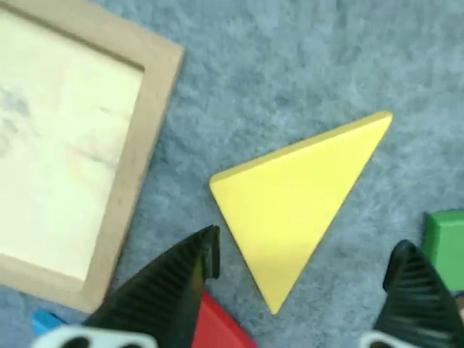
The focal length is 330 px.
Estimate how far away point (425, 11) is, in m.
0.104
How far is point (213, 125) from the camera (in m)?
0.121
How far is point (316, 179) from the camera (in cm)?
12.0
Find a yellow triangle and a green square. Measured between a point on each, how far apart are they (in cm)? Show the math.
Yellow triangle: pixel (279, 199), depth ≈ 12.3 cm
Green square: pixel (444, 244), depth ≈ 12.9 cm
Offset in the image plane ≈ 6.8 cm
Depth offset = 12.9 - 12.3 = 0.6 cm
Distance = sqrt(offset in the image plane^2 + depth offset^2) = sqrt(6.8^2 + 0.6^2) = 6.8 cm
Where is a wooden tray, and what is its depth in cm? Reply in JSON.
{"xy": [88, 77], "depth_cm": 11.3}
